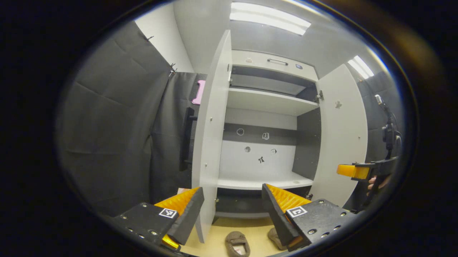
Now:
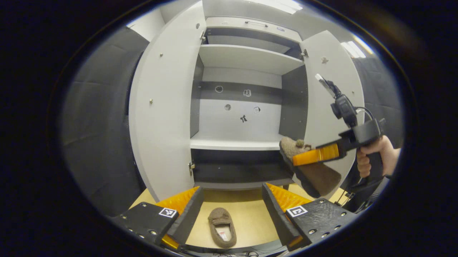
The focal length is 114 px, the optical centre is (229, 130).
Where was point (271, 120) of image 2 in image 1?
[286, 160]
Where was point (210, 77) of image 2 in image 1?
[233, 119]
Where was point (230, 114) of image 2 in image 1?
[249, 155]
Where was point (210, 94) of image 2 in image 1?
[232, 136]
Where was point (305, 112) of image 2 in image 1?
[317, 154]
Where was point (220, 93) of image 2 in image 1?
[241, 136]
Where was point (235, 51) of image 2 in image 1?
[259, 97]
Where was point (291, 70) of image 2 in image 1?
[306, 112]
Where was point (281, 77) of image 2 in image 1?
[296, 118]
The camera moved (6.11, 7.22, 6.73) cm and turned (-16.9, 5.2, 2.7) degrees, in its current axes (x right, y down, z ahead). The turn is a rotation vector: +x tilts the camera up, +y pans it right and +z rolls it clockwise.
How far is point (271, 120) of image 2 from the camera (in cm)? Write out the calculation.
In image 1: (286, 160)
Lens distortion: too large to triangulate
Depth ≈ 68.8 cm
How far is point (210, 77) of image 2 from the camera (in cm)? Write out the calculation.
In image 1: (233, 119)
Lens distortion: too large to triangulate
Depth ≈ 61.4 cm
